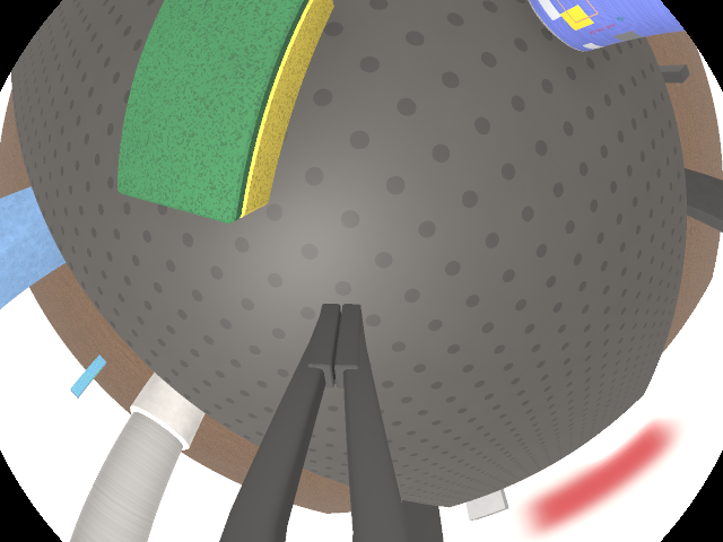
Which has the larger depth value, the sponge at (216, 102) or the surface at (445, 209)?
That would be the surface at (445, 209).

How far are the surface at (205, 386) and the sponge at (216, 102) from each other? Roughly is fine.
It's about 20 cm.

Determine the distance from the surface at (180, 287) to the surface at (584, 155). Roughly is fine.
Approximately 24 cm.

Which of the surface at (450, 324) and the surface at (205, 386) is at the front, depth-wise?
The surface at (450, 324) is closest.

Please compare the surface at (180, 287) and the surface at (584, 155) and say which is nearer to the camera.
The closer one is the surface at (584, 155).

